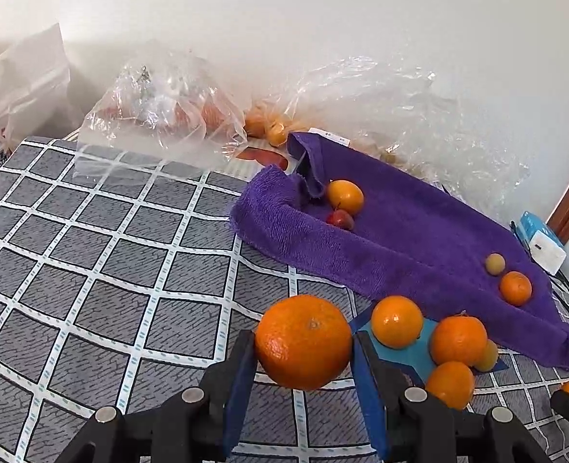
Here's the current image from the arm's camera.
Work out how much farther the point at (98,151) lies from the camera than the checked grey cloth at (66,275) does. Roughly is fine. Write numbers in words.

eighty-nine millimetres

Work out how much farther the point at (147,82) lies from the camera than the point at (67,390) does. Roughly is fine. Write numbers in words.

one hundred eighty-nine millimetres

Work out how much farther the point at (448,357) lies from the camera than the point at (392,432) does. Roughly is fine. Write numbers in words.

ninety-six millimetres

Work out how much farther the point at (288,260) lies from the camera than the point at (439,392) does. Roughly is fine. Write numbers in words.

seventy-five millimetres

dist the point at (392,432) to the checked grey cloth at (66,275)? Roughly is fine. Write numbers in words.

one hundred eighty-one millimetres

